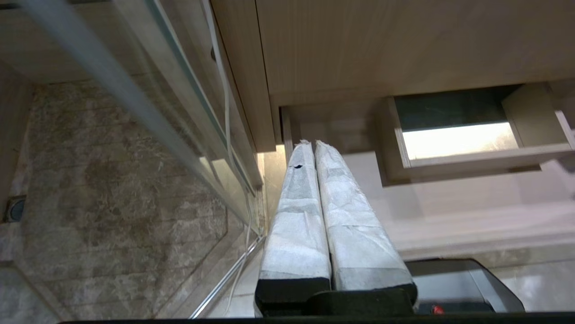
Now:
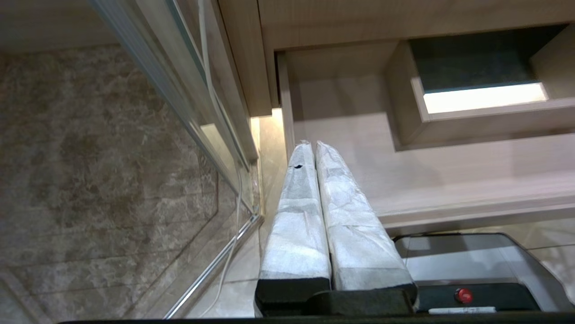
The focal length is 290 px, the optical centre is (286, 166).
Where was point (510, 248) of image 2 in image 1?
[478, 272]
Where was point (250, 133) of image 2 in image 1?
[256, 165]
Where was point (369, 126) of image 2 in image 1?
[360, 163]
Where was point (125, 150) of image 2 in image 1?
[143, 175]
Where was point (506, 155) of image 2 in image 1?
[478, 189]
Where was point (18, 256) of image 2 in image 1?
[51, 272]
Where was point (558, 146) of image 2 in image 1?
[524, 181]
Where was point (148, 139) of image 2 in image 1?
[164, 165]
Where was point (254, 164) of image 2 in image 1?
[259, 189]
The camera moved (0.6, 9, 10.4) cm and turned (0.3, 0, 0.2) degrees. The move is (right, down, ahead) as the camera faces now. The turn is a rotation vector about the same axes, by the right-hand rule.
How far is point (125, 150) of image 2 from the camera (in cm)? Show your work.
Match in image 1: (143, 175)
Lens distortion: small
Corrected for the turn = (143, 175) rotated by (-0.3, 0, -0.2) degrees = (143, 177)
Disparity in y = 177 - 150 = 27 px
Pixels from centre = 177 - 166 = 11 px
Depth = (focal length * move down - pixels from centre * move ahead) / disparity = (290 * 9 - 11 * 10.4) / 27 = (2610 - 114.4) / 27 = 2495.6 / 27 = 92.4 cm
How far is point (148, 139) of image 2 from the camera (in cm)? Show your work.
Match in image 1: (164, 165)
Lens distortion: small
Corrected for the turn = (164, 165) rotated by (-0.3, 0, -0.2) degrees = (164, 167)
Disparity in y = 167 - 139 = 28 px
Pixels from centre = 167 - 166 = 1 px
Depth = (focal length * move down - pixels from centre * move ahead) / disparity = (290 * 9 - 1 * 10.4) / 28 = (2610 - 10.4) / 28 = 2599.6 / 28 = 92.8 cm
